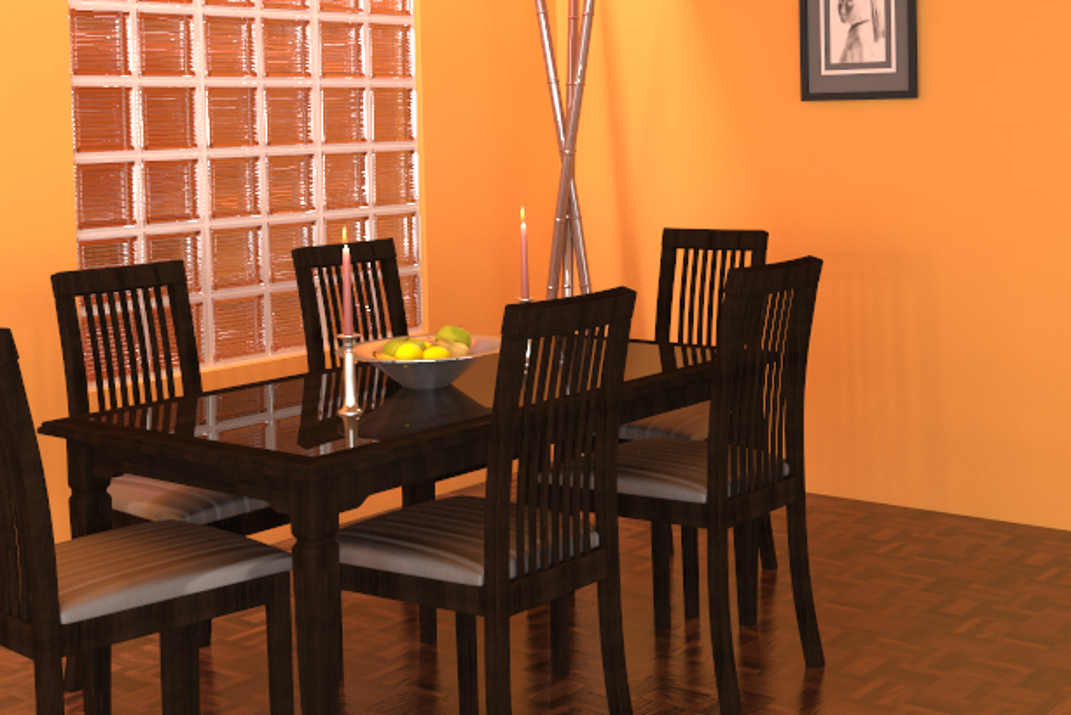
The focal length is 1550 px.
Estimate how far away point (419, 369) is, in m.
2.89
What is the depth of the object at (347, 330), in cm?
265.7
